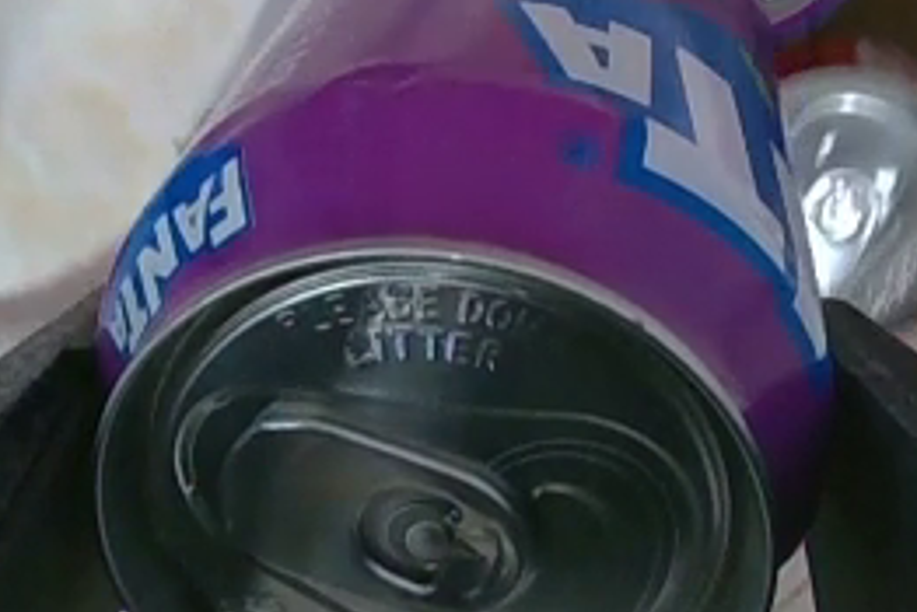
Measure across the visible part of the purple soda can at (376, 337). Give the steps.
Real size ≈ 5.7 cm
Opposite edges: (112, 382), (806, 266)
Size in pixels = √((806 - 112)² + (382 - 266)²) = 704 px
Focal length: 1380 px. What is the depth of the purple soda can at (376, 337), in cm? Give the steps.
Distance from the camera = focal length × real size / size in pixels = 1380 × 5.7 / 704 = 11.2 cm
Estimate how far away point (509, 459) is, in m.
0.105
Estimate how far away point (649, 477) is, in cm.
10.5
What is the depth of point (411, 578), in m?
0.109
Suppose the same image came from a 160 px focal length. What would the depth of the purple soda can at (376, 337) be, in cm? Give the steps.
Distance from the camera = focal length × real size / size in pixels = 160 × 5.7 / 704 = 1.3 cm
